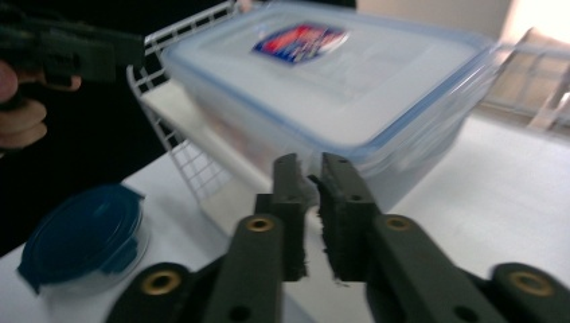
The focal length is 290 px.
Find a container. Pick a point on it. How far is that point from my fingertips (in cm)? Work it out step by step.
Where the fingertips would meet: pixel (307, 178), depth ~ 11.2 cm
Container: pixel (88, 242), depth ~ 36.4 cm
Forward = object depth - fingertip depth = 36.4 - 11.2 = 25.2 cm
Right of the fingertips ~ -25.5 cm
Down from the fingertips ~ 9.6 cm
Total distance = sqrt(forward**2 + right**2 + down**2) = sqrt(25.2**2 + (-25.5)**2 + 9.6**2) = 37.1 cm
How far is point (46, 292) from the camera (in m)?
0.393
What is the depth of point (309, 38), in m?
0.207
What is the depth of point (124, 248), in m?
0.353
